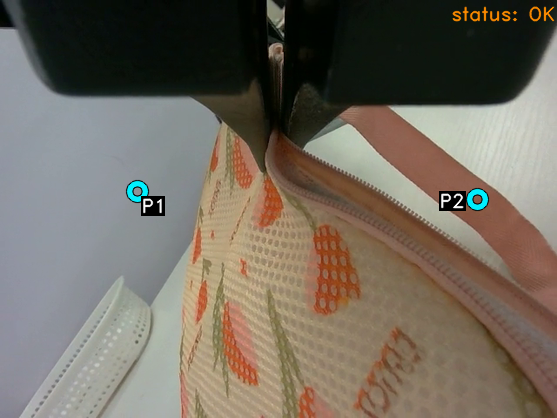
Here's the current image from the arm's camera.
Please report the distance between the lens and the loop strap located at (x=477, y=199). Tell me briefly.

The depth is 18.7 centimetres.

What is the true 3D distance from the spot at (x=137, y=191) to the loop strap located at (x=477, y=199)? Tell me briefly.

I'd say 75.6 centimetres.

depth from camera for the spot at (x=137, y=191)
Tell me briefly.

80.5 centimetres.

